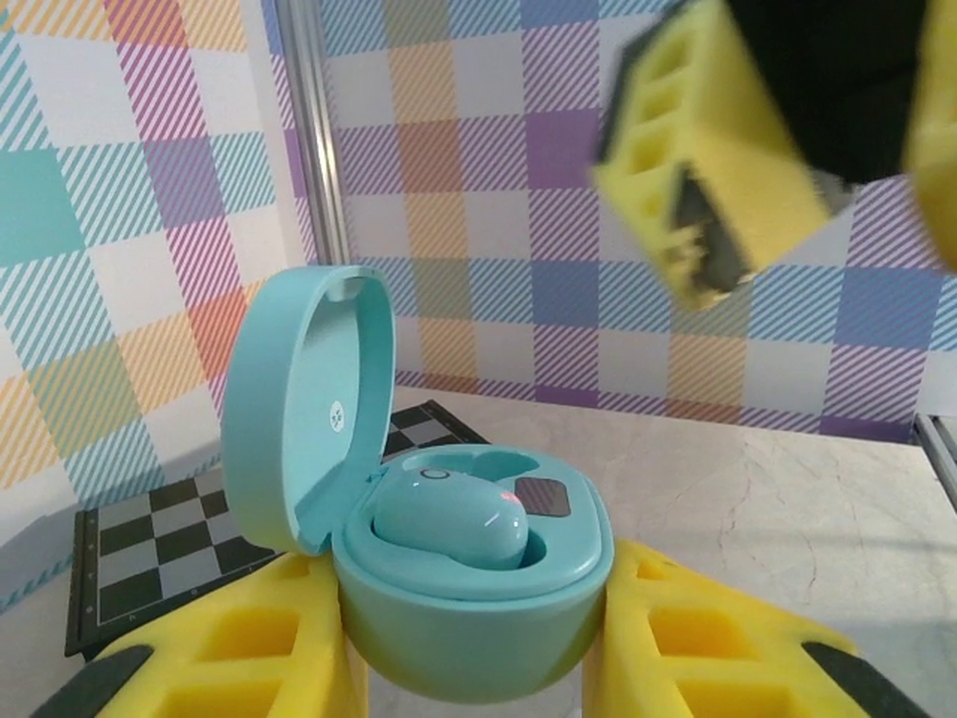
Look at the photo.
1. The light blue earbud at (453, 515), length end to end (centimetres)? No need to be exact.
It measures roughly 2 centimetres.
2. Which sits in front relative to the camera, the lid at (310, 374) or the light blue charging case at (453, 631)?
The closer one is the light blue charging case.
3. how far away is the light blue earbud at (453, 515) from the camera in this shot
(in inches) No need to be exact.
3 inches from the camera.
